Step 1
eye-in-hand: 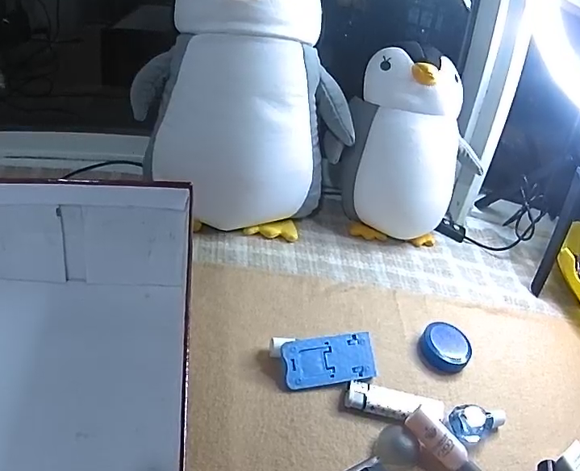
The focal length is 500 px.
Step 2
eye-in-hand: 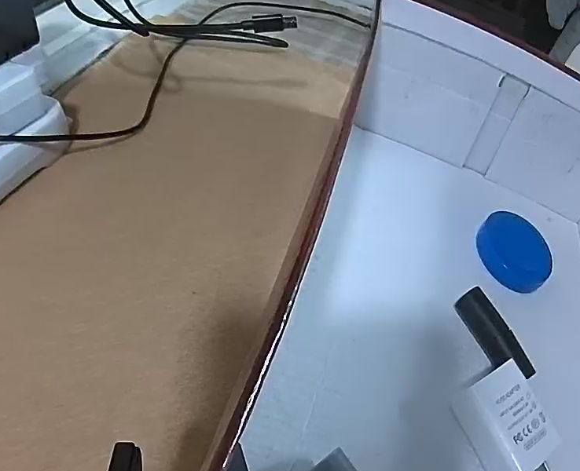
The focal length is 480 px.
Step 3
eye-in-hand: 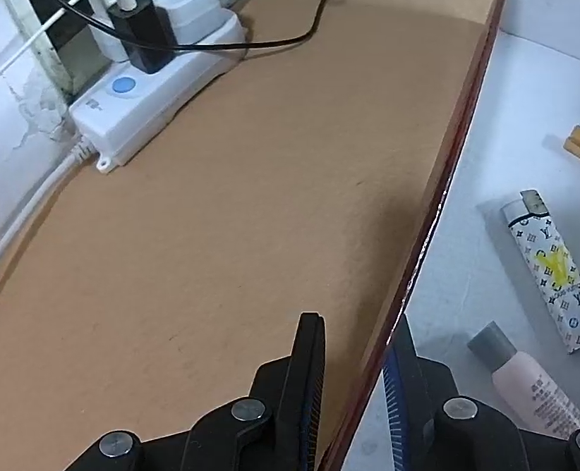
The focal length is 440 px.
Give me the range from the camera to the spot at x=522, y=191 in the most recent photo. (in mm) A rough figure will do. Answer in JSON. {"answer_mm": 189}
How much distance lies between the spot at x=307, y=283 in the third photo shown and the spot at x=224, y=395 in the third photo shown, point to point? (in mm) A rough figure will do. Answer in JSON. {"answer_mm": 63}
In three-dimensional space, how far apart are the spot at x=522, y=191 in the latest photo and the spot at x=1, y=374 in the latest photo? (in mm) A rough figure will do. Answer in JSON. {"answer_mm": 290}
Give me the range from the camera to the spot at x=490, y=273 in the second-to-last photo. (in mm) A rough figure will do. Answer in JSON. {"answer_mm": 260}
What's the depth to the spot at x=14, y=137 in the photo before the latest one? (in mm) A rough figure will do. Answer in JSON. {"answer_mm": 223}
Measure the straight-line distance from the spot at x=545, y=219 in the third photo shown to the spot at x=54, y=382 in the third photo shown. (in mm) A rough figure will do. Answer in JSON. {"answer_mm": 253}
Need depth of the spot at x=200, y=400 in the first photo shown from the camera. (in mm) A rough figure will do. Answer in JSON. {"answer_mm": 330}
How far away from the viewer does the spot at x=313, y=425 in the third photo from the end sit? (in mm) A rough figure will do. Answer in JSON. {"answer_mm": 335}
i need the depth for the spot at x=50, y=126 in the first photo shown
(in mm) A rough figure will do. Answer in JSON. {"answer_mm": 571}
